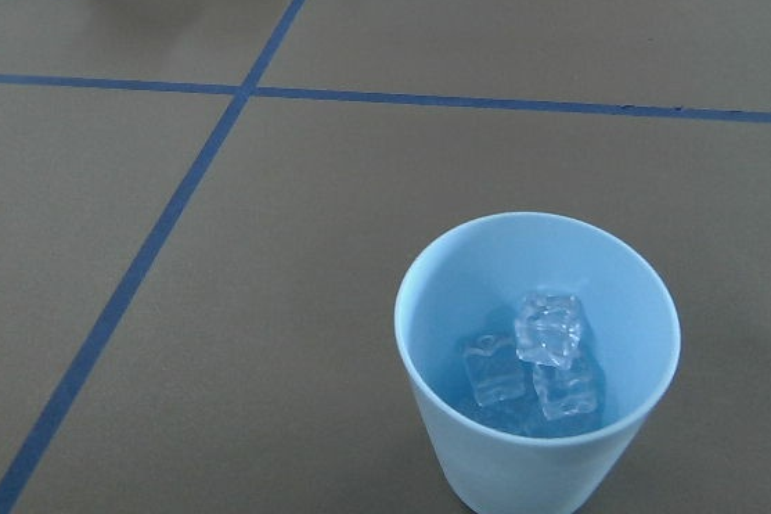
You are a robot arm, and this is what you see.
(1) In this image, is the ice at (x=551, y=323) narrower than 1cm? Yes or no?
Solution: No
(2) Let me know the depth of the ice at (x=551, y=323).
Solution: 21.2cm
